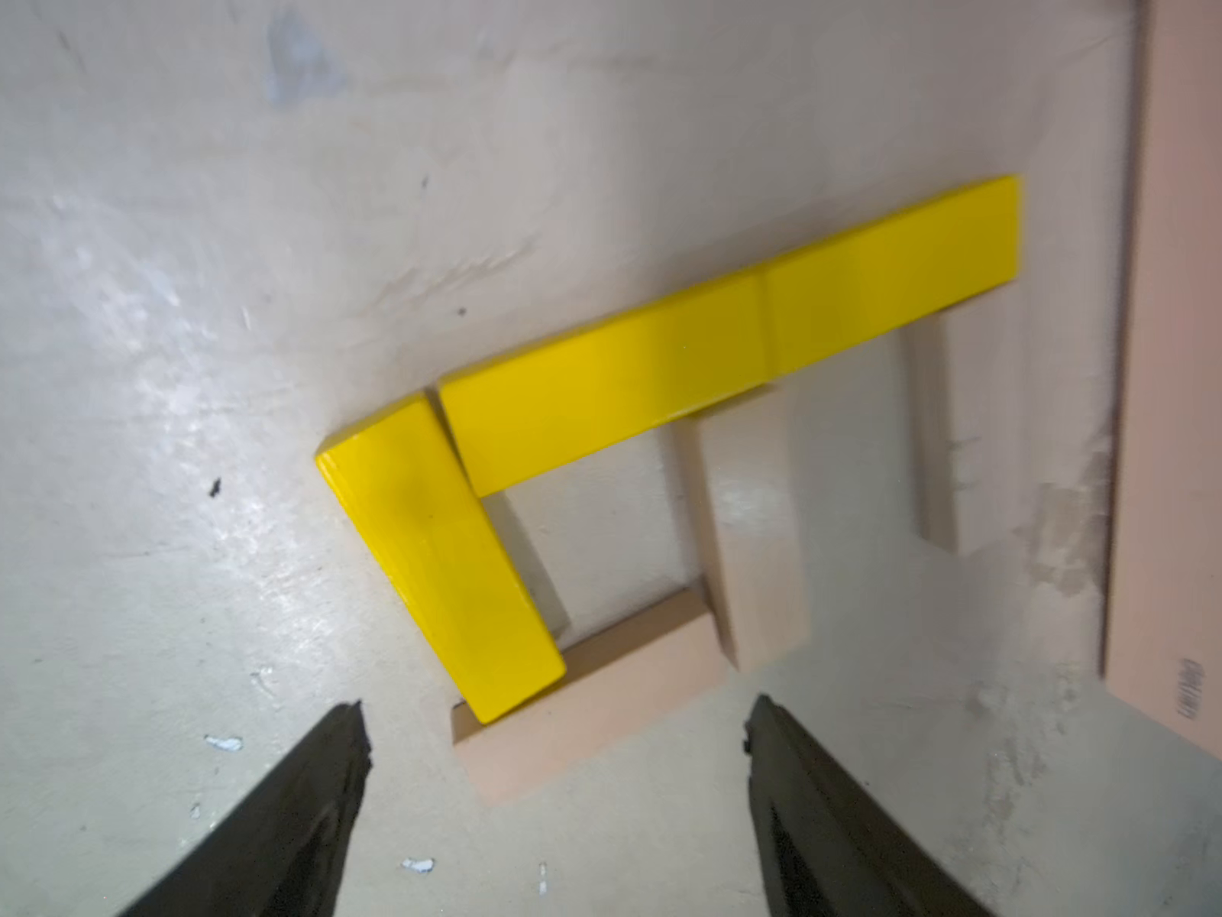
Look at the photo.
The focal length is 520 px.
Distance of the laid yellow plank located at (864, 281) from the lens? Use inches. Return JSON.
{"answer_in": 5.9}
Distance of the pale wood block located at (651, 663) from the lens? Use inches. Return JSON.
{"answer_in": 6.6}
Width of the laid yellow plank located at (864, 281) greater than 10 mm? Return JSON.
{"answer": true}
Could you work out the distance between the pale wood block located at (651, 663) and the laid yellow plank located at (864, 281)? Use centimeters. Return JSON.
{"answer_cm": 12.6}
